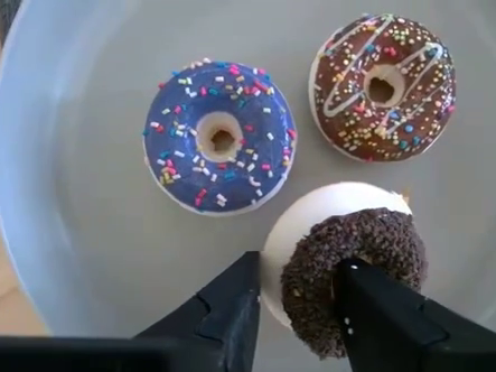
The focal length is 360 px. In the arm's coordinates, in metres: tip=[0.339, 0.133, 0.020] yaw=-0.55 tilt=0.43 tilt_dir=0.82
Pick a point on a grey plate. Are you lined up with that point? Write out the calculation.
Grey plate: pixel (84, 258)
Going straight down, the gripper lands at: (287, 268)
Gap right in the image ≈ -0.067 m
Gap up in the image ≈ 0.002 m
Image right, in the arm's axes = (cos(yaw), sin(yaw)) = (cos(-0.55), sin(-0.55)) = (0.853, -0.523)
Image up, in the arm's axes = (-sin(yaw), cos(yaw)) = (0.523, 0.853)
Move = gap right × image right + gap up × image up = -0.067 × (0.853, -0.523) + 0.002 × (0.523, 0.853) = (-0.056, 0.037) m
Goal = tip + move = (0.339, 0.133) + (-0.056, 0.037) = (0.283, 0.170) m
Length of the move = √((-0.056)² + 0.037²) = 0.067 m
Lined up (within 0.02 m)? 0.067 ≥ 0.02, so no
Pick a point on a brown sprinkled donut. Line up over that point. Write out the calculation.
Brown sprinkled donut: pixel (384, 87)
Going straight down, the gripper lands at: (287, 268)
Gap right in the image ≈ 0.034 m
Gap up in the image ≈ 0.059 m
Image right, in the arm's axes = (cos(yaw), sin(yaw)) = (cos(-0.55), sin(-0.55)) = (0.853, -0.523)
Image up, in the arm's axes = (-sin(yaw), cos(yaw)) = (0.523, 0.853)
Move = gap right × image right + gap up × image up = 0.034 × (0.853, -0.523) + 0.059 × (0.523, 0.853) = (0.060, 0.033) m
Goal = tip + move = (0.339, 0.133) + (0.060, 0.033) = (0.399, 0.166) m
Length of the move = √(0.060² + 0.033²) = 0.068 m
Lined up before moving (within 0.02 m)? 0.068 ≥ 0.02, so no
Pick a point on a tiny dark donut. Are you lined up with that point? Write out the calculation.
Tiny dark donut: pixel (363, 252)
Going straight down, the gripper lands at: (287, 268)
Gap right in the image ≈ 0.017 m
Gap up in the image ≈ 0.005 m
Image right, in the arm's axes = (cos(yaw), sin(yaw)) = (cos(-0.55), sin(-0.55)) = (0.853, -0.523)
Image up, in the arm's axes = (-sin(yaw), cos(yaw)) = (0.523, 0.853)
Move = gap right × image right + gap up × image up = 0.017 × (0.853, -0.523) + 0.005 × (0.523, 0.853) = (0.017, -0.005) m
Goal = tip + move = (0.339, 0.133) + (0.017, -0.005) = (0.356, 0.128) m
Length of the move = √(0.017² + (-0.005)²) = 0.018 m
Lined up (within 0.02 m)? 0.018 < 0.02, so yes
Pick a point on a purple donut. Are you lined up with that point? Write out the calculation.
Purple donut: pixel (218, 138)
Going straight down, the gripper lands at: (287, 268)
Gap right in the image ≈ -0.021 m
Gap up in the image ≈ 0.042 m
Image right, in the arm's axes = (cos(yaw), sin(yaw)) = (cos(-0.55), sin(-0.55)) = (0.853, -0.523)
Image up, in the arm's axes = (-sin(yaw), cos(yaw)) = (0.523, 0.853)
Move = gap right × image right + gap up × image up = -0.021 × (0.853, -0.523) + 0.042 × (0.523, 0.853) = (0.004, 0.047) m
Goal = tip + move = (0.339, 0.133) + (0.004, 0.047) = (0.343, 0.180) m
Length of the move = √(0.004² + 0.047²) = 0.047 m
Lined up (within 0.02 m)? 0.047 ≥ 0.02, so no
